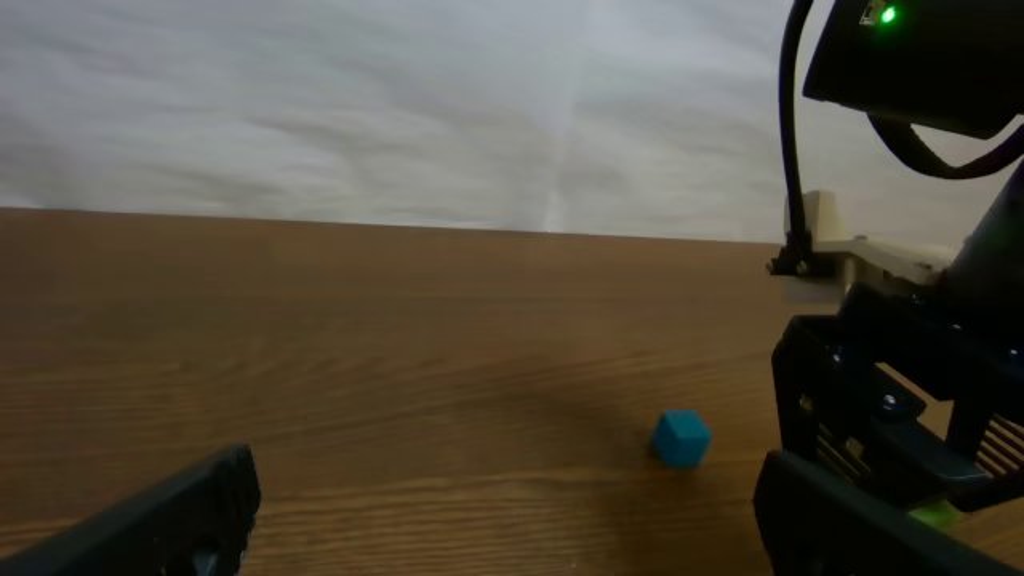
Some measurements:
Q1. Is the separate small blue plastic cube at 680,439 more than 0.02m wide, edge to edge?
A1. yep

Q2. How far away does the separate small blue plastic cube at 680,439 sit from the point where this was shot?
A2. Its depth is about 0.345m.

